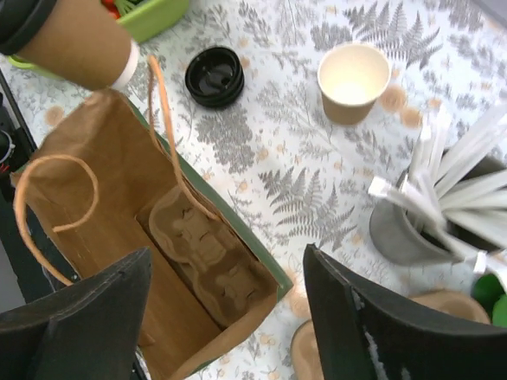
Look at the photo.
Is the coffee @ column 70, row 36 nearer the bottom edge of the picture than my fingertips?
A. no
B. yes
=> A
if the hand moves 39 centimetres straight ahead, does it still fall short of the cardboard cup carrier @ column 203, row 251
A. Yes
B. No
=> B
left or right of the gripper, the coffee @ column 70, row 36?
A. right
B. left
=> B
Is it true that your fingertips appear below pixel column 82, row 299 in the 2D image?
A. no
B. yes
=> A
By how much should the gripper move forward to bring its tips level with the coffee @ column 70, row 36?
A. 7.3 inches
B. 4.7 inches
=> A
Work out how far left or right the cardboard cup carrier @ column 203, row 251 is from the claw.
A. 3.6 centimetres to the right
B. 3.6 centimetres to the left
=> B
